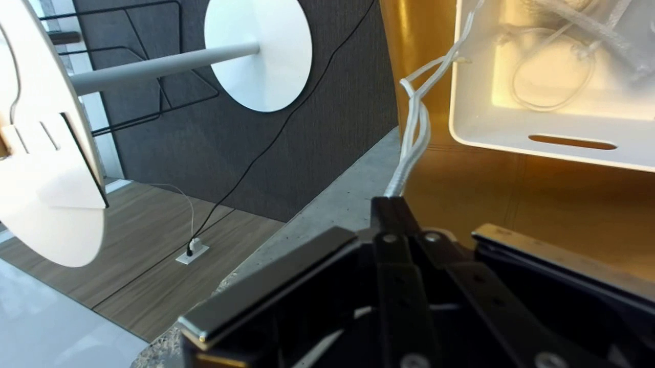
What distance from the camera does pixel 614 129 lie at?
52.0 cm

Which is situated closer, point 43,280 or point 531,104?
point 531,104

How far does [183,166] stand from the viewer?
2186 mm

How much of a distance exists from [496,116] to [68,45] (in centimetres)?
242.5

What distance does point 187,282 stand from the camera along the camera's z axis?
1611 mm

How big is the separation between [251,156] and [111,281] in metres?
0.839

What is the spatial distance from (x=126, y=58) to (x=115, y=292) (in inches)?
49.61

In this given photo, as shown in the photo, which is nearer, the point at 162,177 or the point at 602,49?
the point at 602,49

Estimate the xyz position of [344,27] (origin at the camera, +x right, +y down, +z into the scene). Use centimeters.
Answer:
(6.4, -57.1, 136.9)

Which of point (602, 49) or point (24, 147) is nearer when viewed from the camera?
point (602, 49)

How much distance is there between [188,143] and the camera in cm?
208.7

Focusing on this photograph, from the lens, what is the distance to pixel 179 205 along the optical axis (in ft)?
7.153

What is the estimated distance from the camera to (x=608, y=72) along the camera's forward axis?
534 mm

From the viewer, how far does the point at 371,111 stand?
56.93 inches

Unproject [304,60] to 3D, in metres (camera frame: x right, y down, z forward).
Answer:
(-0.088, -0.500, 1.508)

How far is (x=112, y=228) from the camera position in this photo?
2039 mm

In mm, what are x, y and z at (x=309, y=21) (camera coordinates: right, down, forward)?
(-66, -622, 1430)

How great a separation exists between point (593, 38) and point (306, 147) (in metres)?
1.245

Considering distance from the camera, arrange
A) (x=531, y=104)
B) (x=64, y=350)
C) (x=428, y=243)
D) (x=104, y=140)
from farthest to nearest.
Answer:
(x=104, y=140) > (x=64, y=350) > (x=531, y=104) > (x=428, y=243)

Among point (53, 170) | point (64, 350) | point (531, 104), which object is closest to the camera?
point (531, 104)

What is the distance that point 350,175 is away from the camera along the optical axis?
1.067 meters

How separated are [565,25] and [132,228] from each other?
2080 mm
